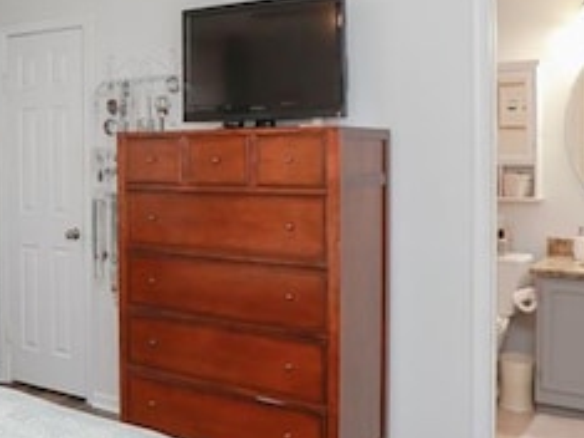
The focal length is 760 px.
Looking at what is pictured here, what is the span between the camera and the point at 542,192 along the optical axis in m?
4.63

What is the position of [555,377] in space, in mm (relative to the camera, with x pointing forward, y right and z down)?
(4310, 1365, 816)

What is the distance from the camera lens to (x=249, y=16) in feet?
10.8

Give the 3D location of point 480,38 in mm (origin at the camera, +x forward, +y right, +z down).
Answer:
(3108, 743, -733)

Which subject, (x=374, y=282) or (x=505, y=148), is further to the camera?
(x=505, y=148)

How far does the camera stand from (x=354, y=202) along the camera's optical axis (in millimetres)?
2991

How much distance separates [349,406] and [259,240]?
716 millimetres

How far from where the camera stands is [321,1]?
10.3ft

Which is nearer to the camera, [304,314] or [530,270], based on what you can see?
[304,314]

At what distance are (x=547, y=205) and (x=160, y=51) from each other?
242 cm

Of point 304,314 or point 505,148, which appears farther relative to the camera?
point 505,148

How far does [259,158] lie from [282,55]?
0.54m

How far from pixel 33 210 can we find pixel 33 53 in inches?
36.9

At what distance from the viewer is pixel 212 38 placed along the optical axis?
3.39 metres

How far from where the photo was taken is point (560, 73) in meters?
4.53

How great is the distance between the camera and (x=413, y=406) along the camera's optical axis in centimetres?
339

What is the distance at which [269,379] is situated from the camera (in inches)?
120

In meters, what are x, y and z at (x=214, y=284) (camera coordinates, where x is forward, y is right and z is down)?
(3.14, -0.33, 0.26)

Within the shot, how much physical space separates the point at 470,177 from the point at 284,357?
1038 mm

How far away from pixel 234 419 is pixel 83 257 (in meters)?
1.58

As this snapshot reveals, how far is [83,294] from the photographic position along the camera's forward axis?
4.26 m
